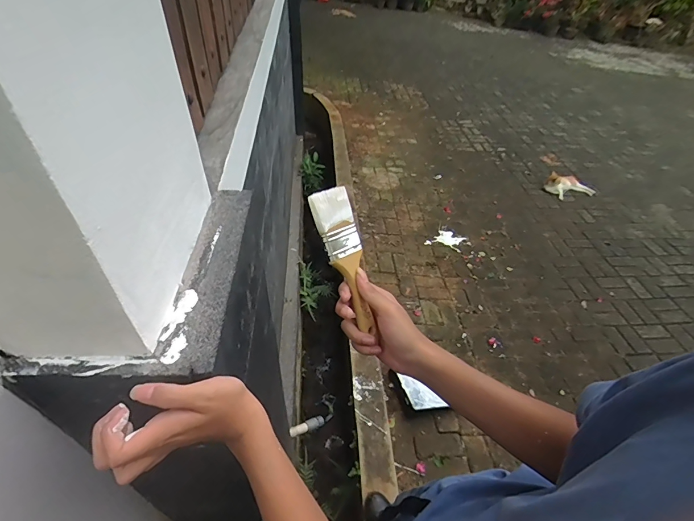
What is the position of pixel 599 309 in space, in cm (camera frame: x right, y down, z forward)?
(157.7, 30.8, 234.4)

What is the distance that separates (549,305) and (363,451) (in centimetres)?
157.5

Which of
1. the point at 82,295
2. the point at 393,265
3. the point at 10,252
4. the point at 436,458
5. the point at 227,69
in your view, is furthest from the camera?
the point at 393,265

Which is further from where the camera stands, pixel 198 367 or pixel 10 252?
pixel 198 367

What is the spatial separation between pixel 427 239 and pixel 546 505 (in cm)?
266.6

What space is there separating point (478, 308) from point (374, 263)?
72.8cm

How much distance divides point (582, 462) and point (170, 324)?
1.255ft

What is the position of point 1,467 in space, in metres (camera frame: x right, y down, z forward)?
(-0.316, 0.190, 0.343)

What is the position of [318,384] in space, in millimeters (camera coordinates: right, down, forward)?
(-171, 741, 2234)

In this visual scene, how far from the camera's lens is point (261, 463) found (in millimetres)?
346

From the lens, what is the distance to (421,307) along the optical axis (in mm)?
2308

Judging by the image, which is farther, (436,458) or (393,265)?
(393,265)

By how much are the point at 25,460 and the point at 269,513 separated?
255 mm

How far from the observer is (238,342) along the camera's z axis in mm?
468

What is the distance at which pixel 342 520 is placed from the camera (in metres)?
1.54

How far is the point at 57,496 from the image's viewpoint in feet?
1.38

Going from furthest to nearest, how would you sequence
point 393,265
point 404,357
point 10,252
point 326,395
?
point 393,265 > point 326,395 > point 404,357 > point 10,252

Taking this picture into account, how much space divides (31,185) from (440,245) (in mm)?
2768

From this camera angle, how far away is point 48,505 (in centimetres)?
41.0

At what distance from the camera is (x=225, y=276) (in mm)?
435

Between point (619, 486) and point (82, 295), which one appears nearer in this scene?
point (619, 486)

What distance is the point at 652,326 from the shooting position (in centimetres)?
223.9

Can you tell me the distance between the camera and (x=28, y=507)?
38.0 centimetres
